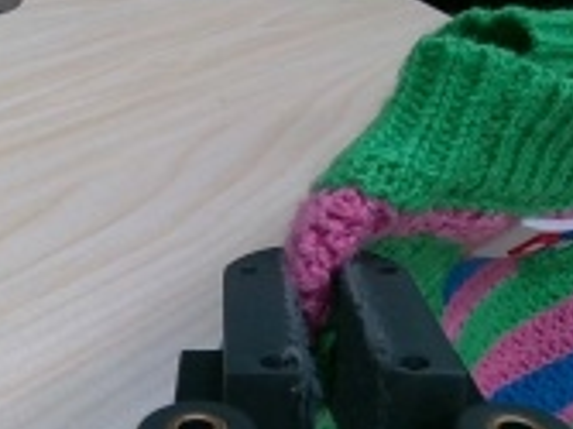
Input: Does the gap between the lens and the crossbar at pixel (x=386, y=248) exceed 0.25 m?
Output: crossbar not visible
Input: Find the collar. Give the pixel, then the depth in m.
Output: (x=526, y=111), 0.123 m
